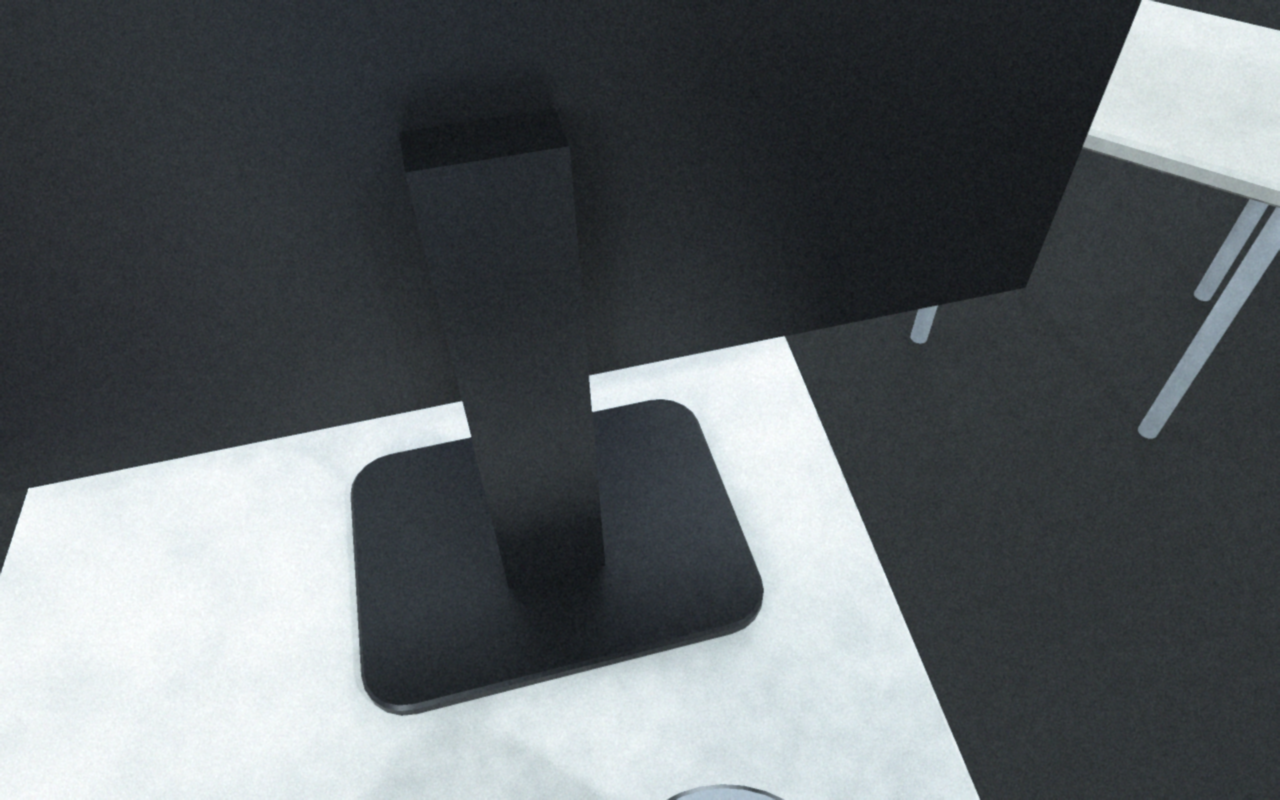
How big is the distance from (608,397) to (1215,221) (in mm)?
1660

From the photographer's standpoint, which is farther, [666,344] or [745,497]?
[745,497]

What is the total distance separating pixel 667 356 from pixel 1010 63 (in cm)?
19.0

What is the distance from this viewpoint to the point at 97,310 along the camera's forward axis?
332mm

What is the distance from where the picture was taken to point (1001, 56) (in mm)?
353

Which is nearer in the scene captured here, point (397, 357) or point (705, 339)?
point (397, 357)

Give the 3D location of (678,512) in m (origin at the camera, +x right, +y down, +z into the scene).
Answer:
(0.023, 0.066, 0.527)

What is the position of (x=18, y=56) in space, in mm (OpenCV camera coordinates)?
(-183, -101, 263)

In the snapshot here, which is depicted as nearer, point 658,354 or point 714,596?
point 658,354

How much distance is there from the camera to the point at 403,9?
0.924 feet

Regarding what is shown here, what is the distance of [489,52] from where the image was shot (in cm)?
29.9

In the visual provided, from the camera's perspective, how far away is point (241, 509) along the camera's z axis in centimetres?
54.6

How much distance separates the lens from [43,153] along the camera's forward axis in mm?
285

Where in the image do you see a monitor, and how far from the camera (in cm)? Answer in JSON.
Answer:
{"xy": [309, 301], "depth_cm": 35.3}

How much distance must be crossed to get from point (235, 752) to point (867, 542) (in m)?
0.36

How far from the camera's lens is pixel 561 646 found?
472 millimetres

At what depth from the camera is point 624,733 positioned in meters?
0.45

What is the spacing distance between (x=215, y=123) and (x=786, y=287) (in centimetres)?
24.4
